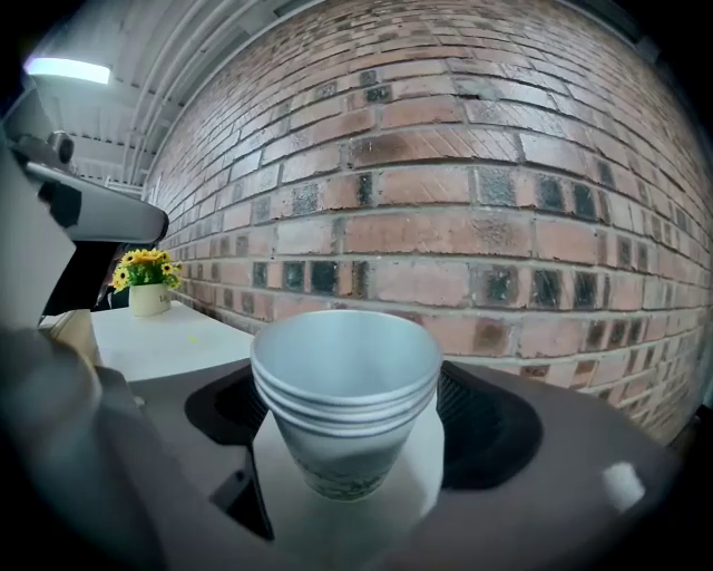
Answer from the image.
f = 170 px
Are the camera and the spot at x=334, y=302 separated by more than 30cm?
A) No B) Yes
A
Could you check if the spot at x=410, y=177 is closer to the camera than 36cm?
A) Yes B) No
A
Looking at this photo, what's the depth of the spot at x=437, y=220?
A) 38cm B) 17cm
B
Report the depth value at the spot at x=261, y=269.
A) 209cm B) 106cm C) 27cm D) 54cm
C
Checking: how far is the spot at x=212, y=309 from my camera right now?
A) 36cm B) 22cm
A
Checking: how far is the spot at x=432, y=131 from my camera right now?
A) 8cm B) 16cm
B
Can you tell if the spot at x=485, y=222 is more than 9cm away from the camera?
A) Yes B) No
A
